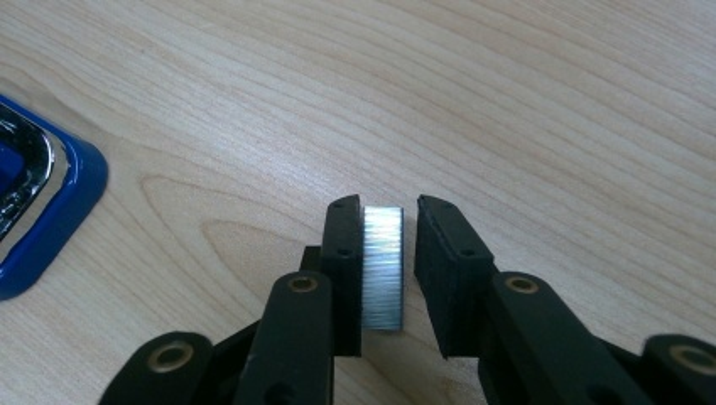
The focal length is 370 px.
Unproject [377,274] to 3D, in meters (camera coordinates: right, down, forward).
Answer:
(0.005, 0.017, 0.088)

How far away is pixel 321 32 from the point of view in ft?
0.446

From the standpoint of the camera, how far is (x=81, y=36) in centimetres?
14.0

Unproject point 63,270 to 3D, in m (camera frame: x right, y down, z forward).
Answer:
(-0.094, 0.022, 0.117)

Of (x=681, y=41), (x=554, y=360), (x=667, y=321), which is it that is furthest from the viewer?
(x=681, y=41)

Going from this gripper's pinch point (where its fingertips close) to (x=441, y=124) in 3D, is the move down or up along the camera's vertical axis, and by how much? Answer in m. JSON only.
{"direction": "up", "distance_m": 0.033}

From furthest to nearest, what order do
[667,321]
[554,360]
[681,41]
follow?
[681,41]
[667,321]
[554,360]

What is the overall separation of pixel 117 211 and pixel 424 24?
126 mm

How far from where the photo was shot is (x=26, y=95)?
0.134 meters

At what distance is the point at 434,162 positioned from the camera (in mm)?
121

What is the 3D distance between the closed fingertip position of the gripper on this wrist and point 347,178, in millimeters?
21

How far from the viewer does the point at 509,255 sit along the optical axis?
113 millimetres

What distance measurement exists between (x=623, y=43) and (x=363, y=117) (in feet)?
0.319

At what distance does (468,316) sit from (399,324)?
0.031 metres

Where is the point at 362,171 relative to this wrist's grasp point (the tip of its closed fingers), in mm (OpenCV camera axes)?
(-7, -17, 9)

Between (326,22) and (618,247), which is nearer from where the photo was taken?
(618,247)

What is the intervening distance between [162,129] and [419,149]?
9.0 centimetres

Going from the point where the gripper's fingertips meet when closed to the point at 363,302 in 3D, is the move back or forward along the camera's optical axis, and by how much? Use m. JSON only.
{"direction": "back", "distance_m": 0.023}

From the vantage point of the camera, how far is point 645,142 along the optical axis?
120 millimetres

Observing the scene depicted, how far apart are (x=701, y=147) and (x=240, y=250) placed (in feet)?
0.503

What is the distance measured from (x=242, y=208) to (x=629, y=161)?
127 millimetres

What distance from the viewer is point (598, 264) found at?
111 millimetres

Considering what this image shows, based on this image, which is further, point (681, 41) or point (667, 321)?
point (681, 41)

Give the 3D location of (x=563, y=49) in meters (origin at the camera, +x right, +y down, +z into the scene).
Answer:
(0.074, -0.055, 0.130)

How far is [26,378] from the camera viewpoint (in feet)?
0.357

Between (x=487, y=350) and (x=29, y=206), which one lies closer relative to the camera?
(x=487, y=350)

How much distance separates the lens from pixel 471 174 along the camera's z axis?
0.393 ft
